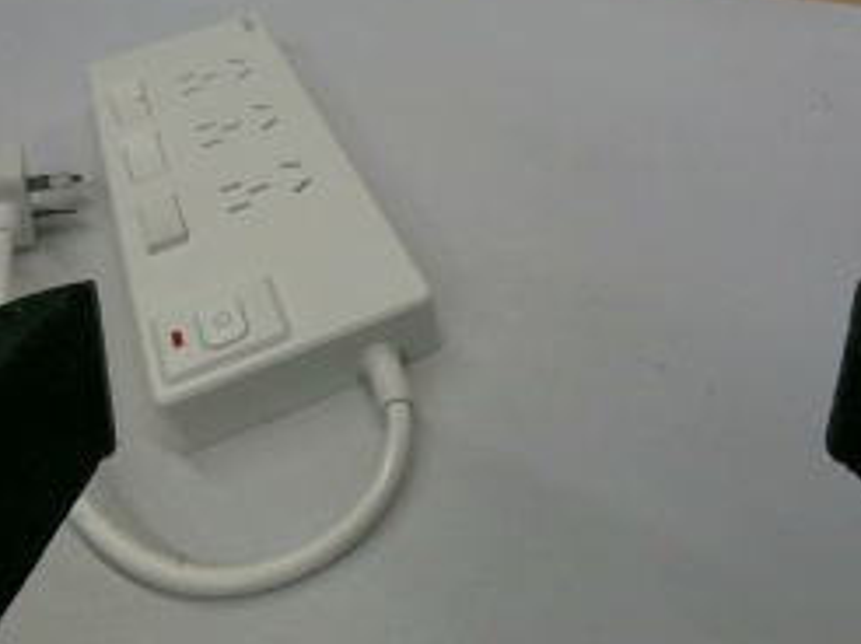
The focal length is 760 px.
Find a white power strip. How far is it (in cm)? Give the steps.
Pixel: (271, 278)
Opposite edges: (125, 261), (361, 182)
Apparent size = √((361 - 125)² + (261 - 182)²) = 249 px
Actual size ≈ 8.3 cm
Distance from the camera = focal length × actual size / apparent size = 760 × 8.3 / 249 = 25.3 cm
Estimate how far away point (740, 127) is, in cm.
29.7
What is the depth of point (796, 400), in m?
0.209
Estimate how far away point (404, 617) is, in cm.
18.2
